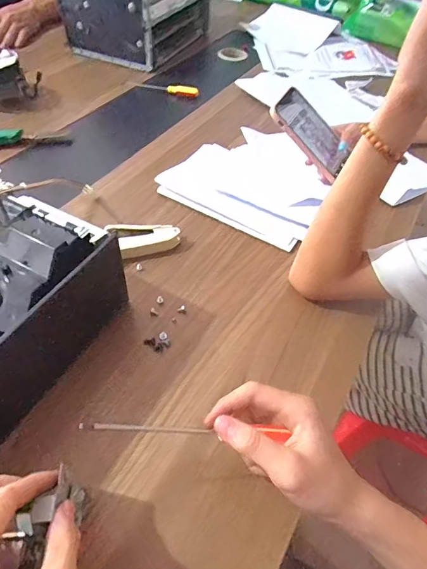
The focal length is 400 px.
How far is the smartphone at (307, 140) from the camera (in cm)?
60.0
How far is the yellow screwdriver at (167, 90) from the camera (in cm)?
78.9
